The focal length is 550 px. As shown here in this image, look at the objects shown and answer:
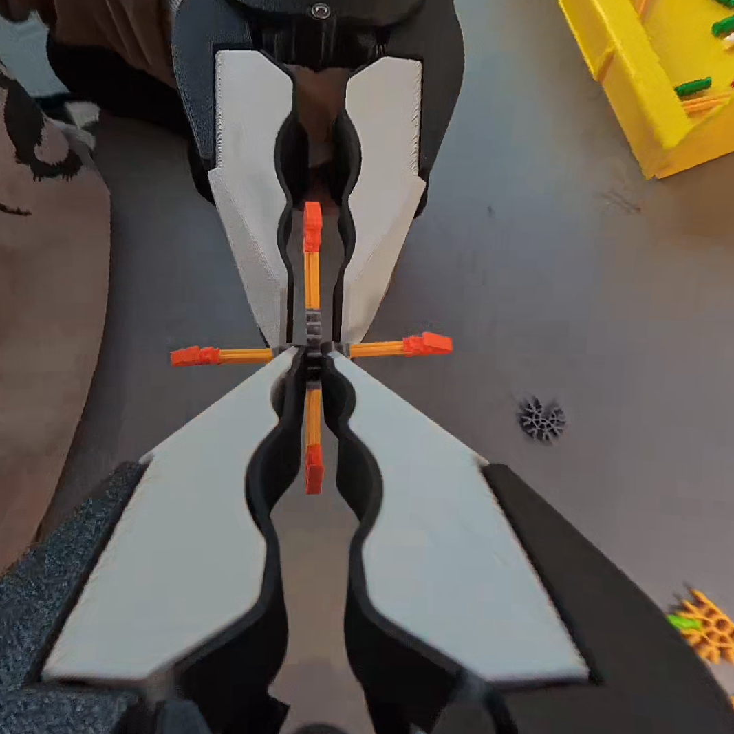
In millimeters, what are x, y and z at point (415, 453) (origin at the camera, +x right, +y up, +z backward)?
(8, -16, -99)

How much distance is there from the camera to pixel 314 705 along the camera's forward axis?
0.961 ft

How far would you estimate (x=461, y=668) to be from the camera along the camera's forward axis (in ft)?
0.21

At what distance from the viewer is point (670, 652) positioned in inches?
2.65

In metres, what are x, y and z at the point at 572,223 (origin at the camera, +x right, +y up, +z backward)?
(0.113, 0.078, -0.337)

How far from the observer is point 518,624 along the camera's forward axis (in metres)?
0.07

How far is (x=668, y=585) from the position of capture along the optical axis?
0.960 ft

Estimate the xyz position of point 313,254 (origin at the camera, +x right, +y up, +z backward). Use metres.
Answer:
(-0.017, 0.031, -0.163)

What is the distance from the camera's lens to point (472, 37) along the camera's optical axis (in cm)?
36.7

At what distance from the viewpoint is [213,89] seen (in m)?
0.18

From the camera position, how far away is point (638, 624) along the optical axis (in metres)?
0.07

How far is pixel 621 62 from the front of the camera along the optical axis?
300mm
